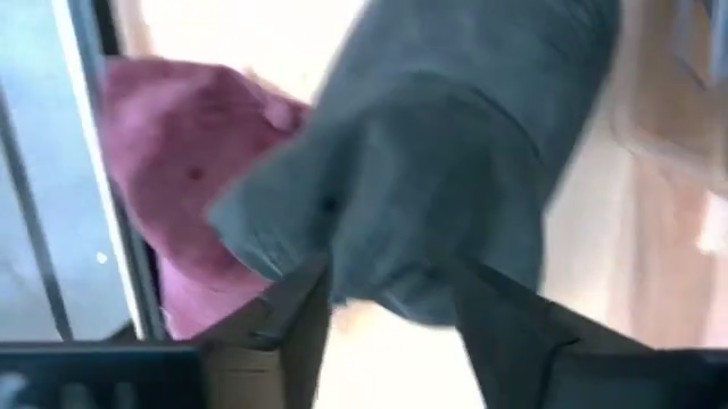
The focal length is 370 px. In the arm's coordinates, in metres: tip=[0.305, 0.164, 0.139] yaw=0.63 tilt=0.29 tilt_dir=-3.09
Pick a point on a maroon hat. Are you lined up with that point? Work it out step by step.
Maroon hat: at (181, 170)
Spot straight below the gripper: (421, 227)
Error right in the image ≈ -0.148 m
Error up in the image ≈ 0.019 m
Image right, in the arm's axes = (cos(yaw), sin(yaw)) = (cos(0.63), sin(0.63)) = (0.808, 0.589)
Image up, in the arm's axes = (-sin(yaw), cos(yaw)) = (-0.589, 0.808)
Move = error right * image right + error up * image up = -0.148 * (0.808, 0.589) + 0.019 * (-0.589, 0.808) = (-0.131, -0.072) m
Target = tip + move = (0.305, 0.164) + (-0.131, -0.072) = (0.174, 0.092) m
Length of the move = sqrt((-0.131)^2 + (-0.072)^2) = 0.149 m
Lined up (within 0.02 m)? 0.149 >= 0.02, so no
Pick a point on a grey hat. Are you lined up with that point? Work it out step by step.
Grey hat: at (456, 170)
Spot straight below the gripper: (421, 227)
Error right in the image ≈ 0.014 m
Error up in the image ≈ 0.024 m
Image right, in the arm's axes = (cos(yaw), sin(yaw)) = (cos(0.63), sin(0.63)) = (0.808, 0.589)
Image up, in the arm's axes = (-sin(yaw), cos(yaw)) = (-0.589, 0.808)
Move = error right * image right + error up * image up = 0.014 * (0.808, 0.589) + 0.024 * (-0.589, 0.808) = (-0.003, 0.028) m
Target = tip + move = (0.305, 0.164) + (-0.003, 0.028) = (0.302, 0.192) m
Length of the move = sqrt((-0.003)^2 + 0.028^2) = 0.028 m
Lined up (within 0.02 m)? 0.028 >= 0.02, so no
